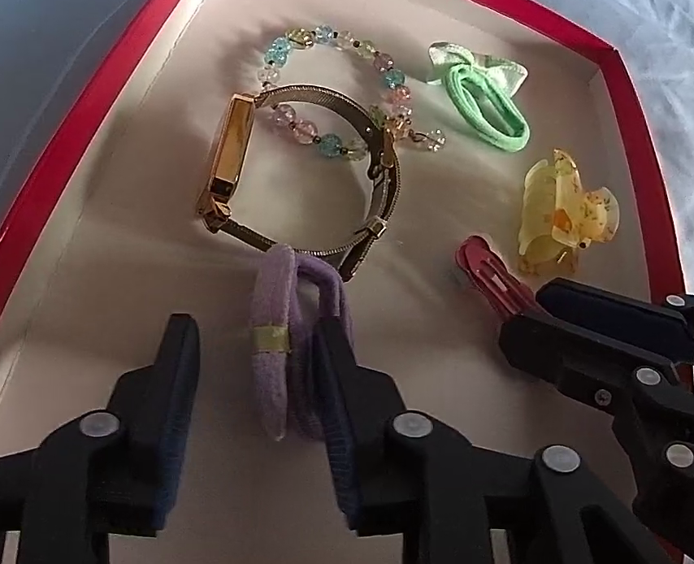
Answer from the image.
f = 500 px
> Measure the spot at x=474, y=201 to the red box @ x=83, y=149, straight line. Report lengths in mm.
132 millimeters
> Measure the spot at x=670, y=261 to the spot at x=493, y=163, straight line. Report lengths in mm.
84 millimeters
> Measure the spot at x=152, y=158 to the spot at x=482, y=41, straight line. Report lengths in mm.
170 millimeters
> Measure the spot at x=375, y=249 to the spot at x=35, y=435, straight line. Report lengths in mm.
112 millimeters
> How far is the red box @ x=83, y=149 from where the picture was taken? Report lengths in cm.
11.8 centimeters
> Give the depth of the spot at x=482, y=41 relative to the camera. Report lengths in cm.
22.1 centimeters
